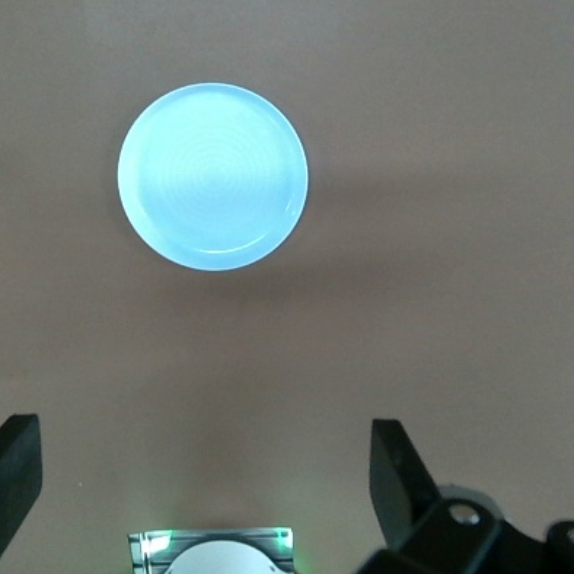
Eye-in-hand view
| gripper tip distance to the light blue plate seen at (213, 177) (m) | 0.413 |
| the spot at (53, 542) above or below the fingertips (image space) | below |
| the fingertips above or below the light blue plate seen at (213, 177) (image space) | below |
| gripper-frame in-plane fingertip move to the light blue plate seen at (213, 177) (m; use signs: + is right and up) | -0.020, 0.062 |
